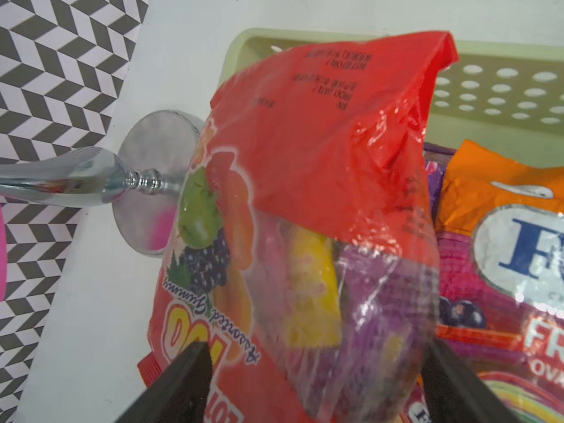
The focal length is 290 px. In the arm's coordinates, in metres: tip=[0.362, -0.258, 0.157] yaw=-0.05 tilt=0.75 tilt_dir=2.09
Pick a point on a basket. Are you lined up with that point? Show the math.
Basket: at (553, 105)
Where the gripper would land if lowered straight down: (302, 348)
Error right in the picture: about 0.096 m
Error up in the picture: about 0.095 m
Picture right, in the arm's axes = (cos(yaw), sin(yaw)) = (cos(-0.05), sin(-0.05)) = (0.999, -0.050)
Picture up, in the arm's axes = (-sin(yaw), cos(yaw)) = (0.050, 0.999)
Move = error right * picture right + error up * picture up = 0.096 * (0.999, -0.050) + 0.095 * (0.050, 0.999) = (0.101, 0.090) m
Target = tip + move = (0.362, -0.258) + (0.101, 0.090) = (0.463, -0.168) m
Length of the move = sqrt(0.101^2 + 0.090^2) = 0.135 m
Lined up (within 0.02 m)? 0.135 >= 0.02, so no
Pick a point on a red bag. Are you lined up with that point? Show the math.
Red bag: at (271, 188)
Where the gripper would land if lowered straight down: (302, 348)
Error right in the picture: about -0.011 m
Error up in the picture: about 0.049 m
Picture right, in the arm's axes = (cos(yaw), sin(yaw)) = (cos(-0.05), sin(-0.05)) = (0.999, -0.050)
Picture up, in the arm's axes = (-sin(yaw), cos(yaw)) = (0.050, 0.999)
Move = error right * picture right + error up * picture up = -0.011 * (0.999, -0.050) + 0.049 * (0.050, 0.999) = (-0.009, 0.050) m
Target = tip + move = (0.362, -0.258) + (-0.009, 0.050) = (0.353, -0.208) m
Length of the move = sqrt((-0.009)^2 + 0.050^2) = 0.051 m
Lined up (within 0.02 m)? 0.051 >= 0.02, so no
